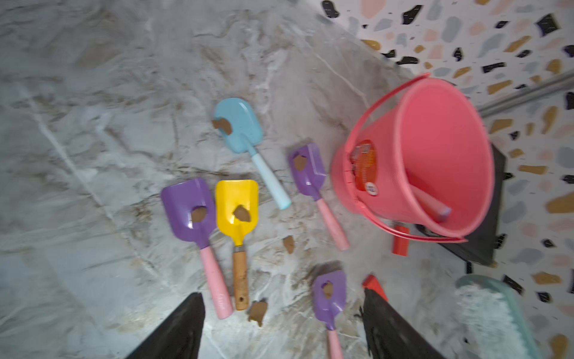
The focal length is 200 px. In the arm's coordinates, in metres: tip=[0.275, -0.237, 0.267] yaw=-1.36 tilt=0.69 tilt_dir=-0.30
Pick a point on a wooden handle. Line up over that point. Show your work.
Wooden handle: pixel (240, 258)
Where the gripper would land: (223, 238)
Gap right in the picture: about 0.024 m
Gap up in the picture: about -0.029 m
Picture right, in the arm's axes = (cos(yaw), sin(yaw)) = (cos(-1.36), sin(-1.36)) = (0.209, -0.978)
Picture up, in the arm's axes = (-sin(yaw), cos(yaw)) = (0.978, 0.209)
Move = gap right * picture right + gap up * picture up = 0.024 * (0.209, -0.978) + (-0.029) * (0.978, 0.209) = (-0.023, -0.030) m
Goal = tip + move = (0.275, -0.237) + (-0.023, -0.030) = (0.252, -0.267) m
Length of the move = sqrt((-0.023)^2 + (-0.030)^2) = 0.038 m
Lined up to begin with (within 0.02 m)? 0.038 >= 0.02, so no
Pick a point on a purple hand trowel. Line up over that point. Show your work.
Purple hand trowel: pixel (329, 284)
Where the gripper would land: (223, 238)
Gap right in the picture: about 0.191 m
Gap up in the picture: about -0.086 m
Picture right, in the arm's axes = (cos(yaw), sin(yaw)) = (cos(-1.36), sin(-1.36)) = (0.209, -0.978)
Picture up, in the arm's axes = (-sin(yaw), cos(yaw)) = (0.978, 0.209)
Move = gap right * picture right + gap up * picture up = 0.191 * (0.209, -0.978) + (-0.086) * (0.978, 0.209) = (-0.044, -0.205) m
Goal = tip + move = (0.275, -0.237) + (-0.044, -0.205) = (0.231, -0.442) m
Length of the move = sqrt((-0.044)^2 + (-0.205)^2) = 0.210 m
Lined up to begin with (within 0.02 m)? 0.210 >= 0.02, so no
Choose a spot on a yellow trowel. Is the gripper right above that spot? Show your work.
Yellow trowel: pixel (236, 193)
Where the gripper would land: (223, 238)
Gap right in the picture: about 0.016 m
Gap up in the picture: about 0.068 m
Picture right, in the arm's axes = (cos(yaw), sin(yaw)) = (cos(-1.36), sin(-1.36)) = (0.209, -0.978)
Picture up, in the arm's axes = (-sin(yaw), cos(yaw)) = (0.978, 0.209)
Move = gap right * picture right + gap up * picture up = 0.016 * (0.209, -0.978) + 0.068 * (0.978, 0.209) = (0.070, -0.001) m
Goal = tip + move = (0.275, -0.237) + (0.070, -0.001) = (0.345, -0.238) m
Length of the move = sqrt(0.070^2 + (-0.001)^2) = 0.070 m
Lined up (within 0.02 m)? 0.070 >= 0.02, so no
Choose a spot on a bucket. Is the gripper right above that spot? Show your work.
Bucket: pixel (425, 147)
Where the gripper would land: (223, 238)
Gap right in the picture: about 0.354 m
Gap up in the picture: about 0.154 m
Picture right, in the arm's axes = (cos(yaw), sin(yaw)) = (cos(-1.36), sin(-1.36)) = (0.209, -0.978)
Picture up, in the arm's axes = (-sin(yaw), cos(yaw)) = (0.978, 0.209)
Move = gap right * picture right + gap up * picture up = 0.354 * (0.209, -0.978) + 0.154 * (0.978, 0.209) = (0.225, -0.314) m
Goal = tip + move = (0.275, -0.237) + (0.225, -0.314) = (0.500, -0.551) m
Length of the move = sqrt(0.225^2 + (-0.314)^2) = 0.386 m
Lined up (within 0.02 m)? 0.386 >= 0.02, so no
